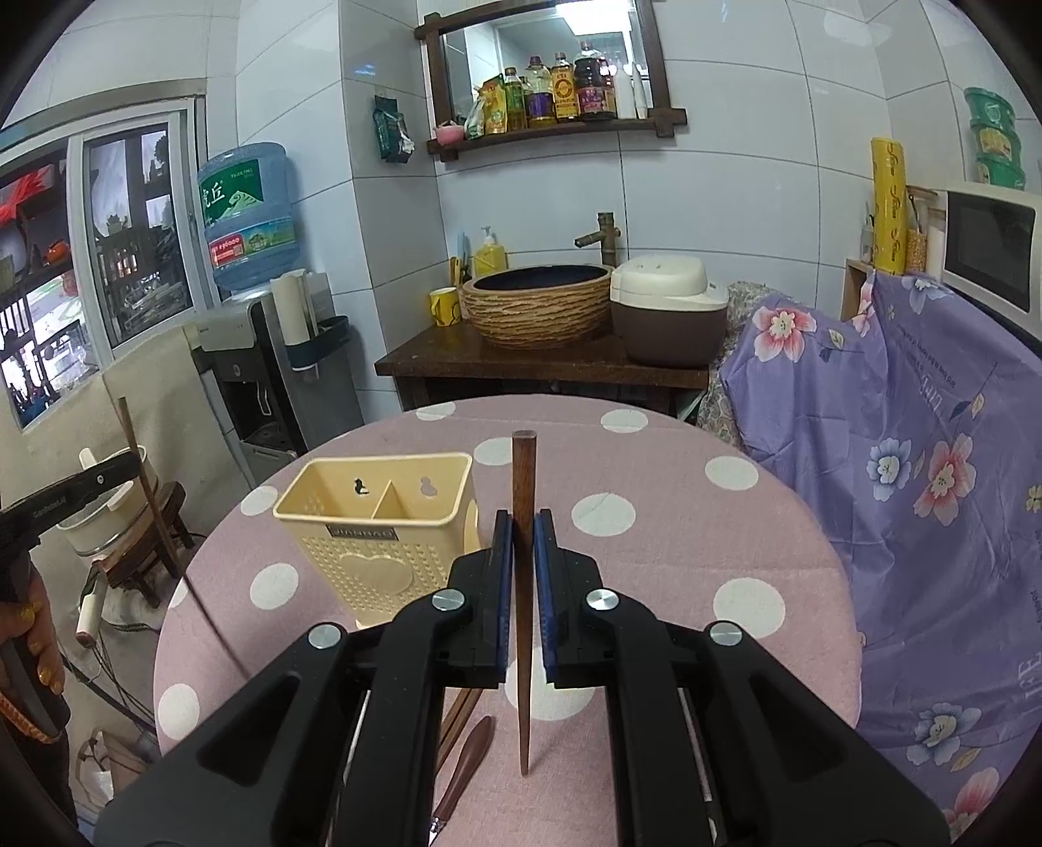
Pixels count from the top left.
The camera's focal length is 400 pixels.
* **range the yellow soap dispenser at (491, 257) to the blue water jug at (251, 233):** 70.7 cm
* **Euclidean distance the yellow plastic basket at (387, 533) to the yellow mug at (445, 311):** 102.5 cm
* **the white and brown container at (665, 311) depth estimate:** 65.8 cm
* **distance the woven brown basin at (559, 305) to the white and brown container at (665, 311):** 23.8 cm
